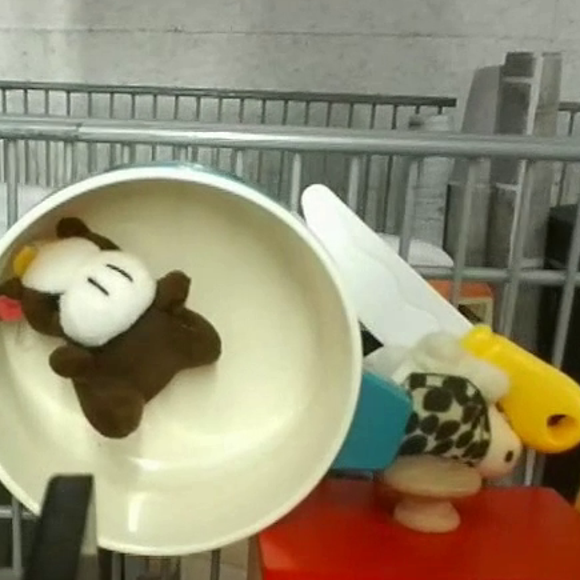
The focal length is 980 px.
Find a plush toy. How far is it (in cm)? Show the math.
Position in the image: (82, 291)
Opposite edges: (44, 242), (167, 383)
Size in the image = sqrt((167 - 44)^2 + (383 - 242)^2) = 187 px
True size: about 6.2 cm
Distance from the camera = focal length * true size / size in the image = 980 * 6.2 / 187 = 32.5 cm
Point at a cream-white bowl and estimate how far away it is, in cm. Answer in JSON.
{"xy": [224, 458], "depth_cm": 34.9}
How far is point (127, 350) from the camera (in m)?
0.325
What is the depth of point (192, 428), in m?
0.352
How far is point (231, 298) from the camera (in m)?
0.330
